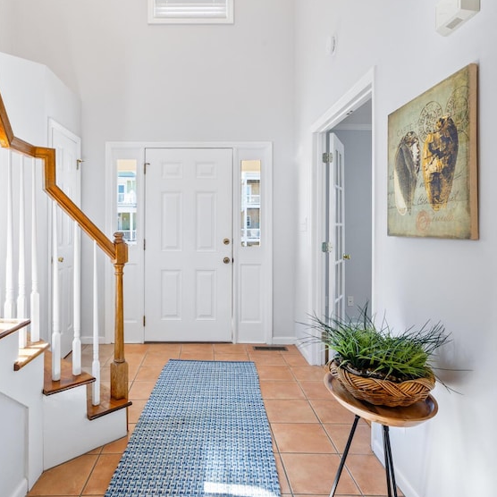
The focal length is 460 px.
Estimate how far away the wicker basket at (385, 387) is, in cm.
151.3
